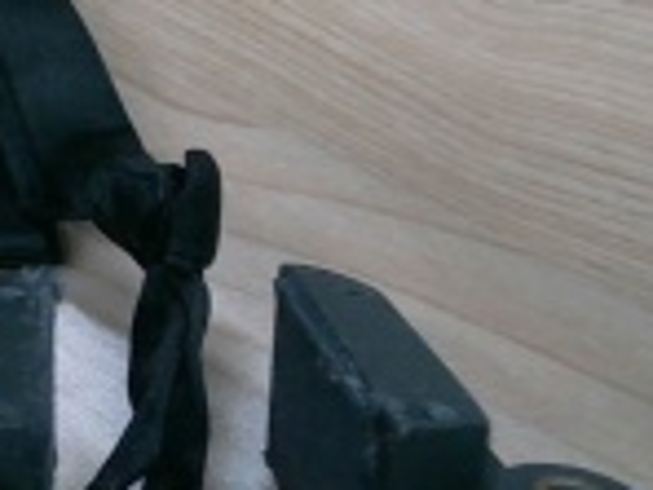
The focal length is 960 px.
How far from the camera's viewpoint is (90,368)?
0.12 meters

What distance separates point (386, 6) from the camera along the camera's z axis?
15.9cm

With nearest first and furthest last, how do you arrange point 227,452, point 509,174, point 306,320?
1. point 306,320
2. point 227,452
3. point 509,174

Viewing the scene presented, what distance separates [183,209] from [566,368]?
0.05 metres

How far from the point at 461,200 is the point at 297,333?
5.3 centimetres

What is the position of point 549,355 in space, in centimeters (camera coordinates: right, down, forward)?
(2.5, 1.3, 12.3)

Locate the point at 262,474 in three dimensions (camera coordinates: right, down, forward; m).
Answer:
(-0.008, 0.027, 0.112)

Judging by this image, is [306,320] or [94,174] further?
[94,174]

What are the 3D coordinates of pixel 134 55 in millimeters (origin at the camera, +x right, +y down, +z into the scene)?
(-31, -30, 152)

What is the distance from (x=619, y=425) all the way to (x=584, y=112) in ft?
0.16

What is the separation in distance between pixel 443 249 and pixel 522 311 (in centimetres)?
1.3

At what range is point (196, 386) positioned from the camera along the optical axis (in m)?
0.10

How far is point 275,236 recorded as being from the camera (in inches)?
5.20

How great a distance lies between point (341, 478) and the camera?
0.08 m

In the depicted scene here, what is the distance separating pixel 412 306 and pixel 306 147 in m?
0.03

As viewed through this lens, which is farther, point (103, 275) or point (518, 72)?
point (518, 72)

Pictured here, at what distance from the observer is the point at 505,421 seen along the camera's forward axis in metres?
0.12

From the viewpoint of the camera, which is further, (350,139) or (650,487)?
(350,139)

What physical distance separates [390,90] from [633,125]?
0.03 meters

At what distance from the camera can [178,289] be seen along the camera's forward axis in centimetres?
10.4

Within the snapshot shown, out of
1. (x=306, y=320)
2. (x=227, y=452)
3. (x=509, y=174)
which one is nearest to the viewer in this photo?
(x=306, y=320)

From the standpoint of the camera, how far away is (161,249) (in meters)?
0.11

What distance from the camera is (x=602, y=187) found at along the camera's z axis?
13.8 centimetres
